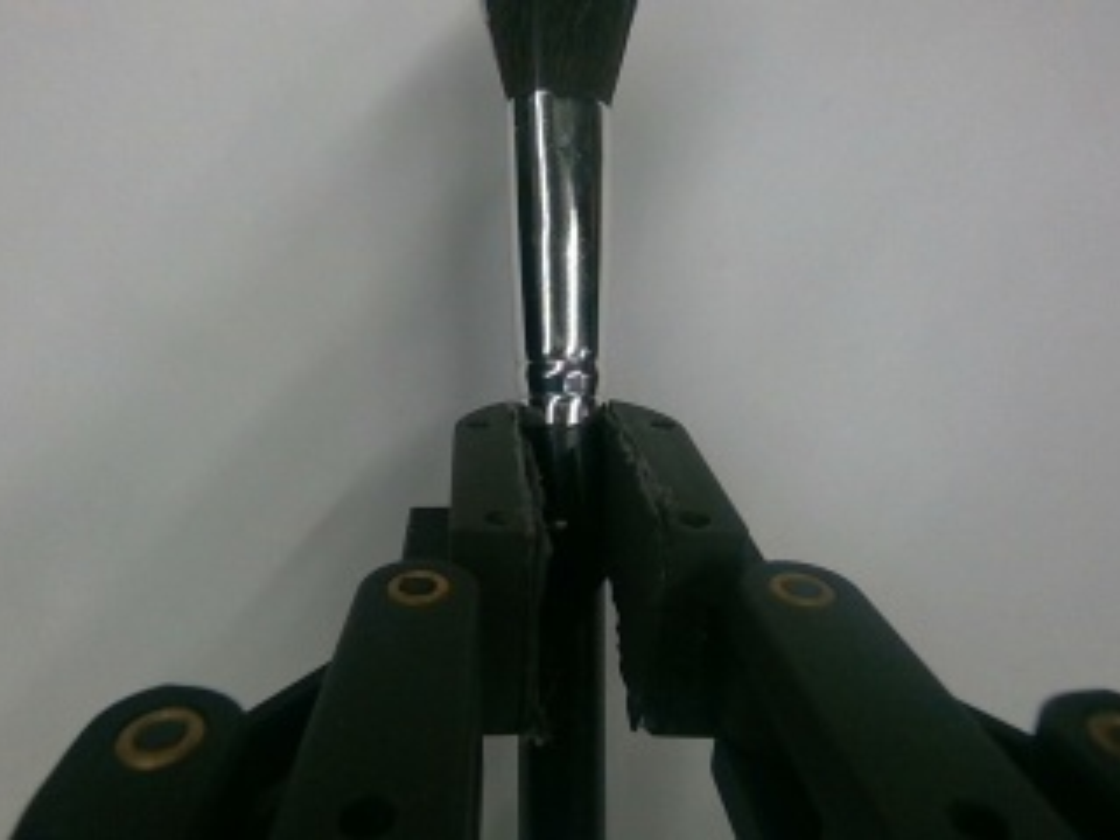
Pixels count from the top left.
From this vantage point, how far off is the chrome ferrule? A rough figure will do. Say it as you would aloud.
three inches
